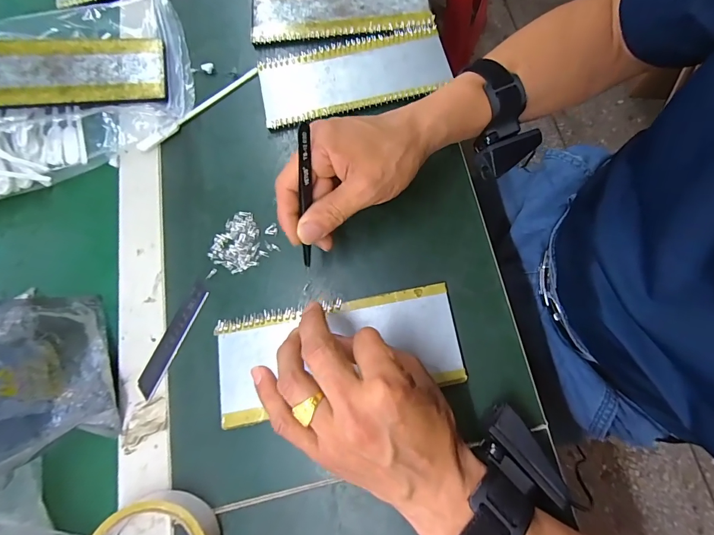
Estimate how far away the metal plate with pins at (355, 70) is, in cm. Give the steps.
Edges: (262, 97), (444, 54)
Real span ~ 19.9 cm
Apparent span = sqrt((444 - 262)**2 + (97 - 54)**2) = 187 px
Focal length ~ 360 px
Distance = focal length * real span / apparent span = 360 * 19.9 / 187 = 38.3 cm
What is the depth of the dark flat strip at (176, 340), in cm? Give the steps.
Edges: (204, 283), (142, 394)
Real span ~ 11.0 cm
Apparent span = sqrt((204 - 142)**2 + (394 - 283)**2) = 127 px
Distance = focal length * real span / apparent span = 360 * 11.0 / 127 = 31.2 cm
